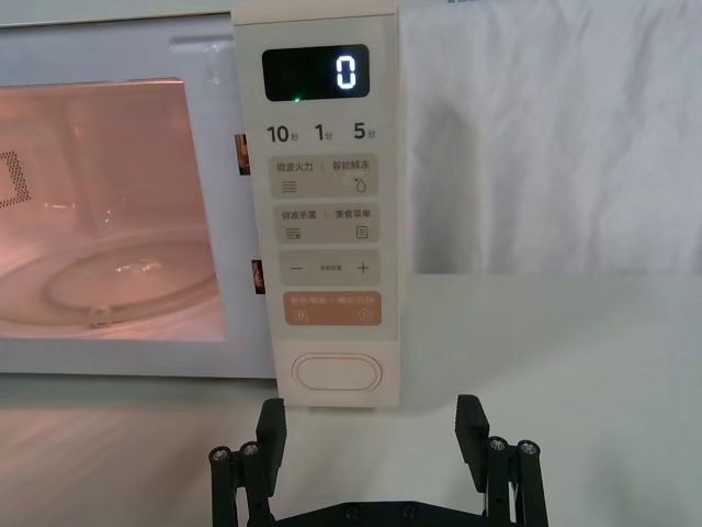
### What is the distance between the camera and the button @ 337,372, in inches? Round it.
11 in.

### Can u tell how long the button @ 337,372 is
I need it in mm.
57 mm.

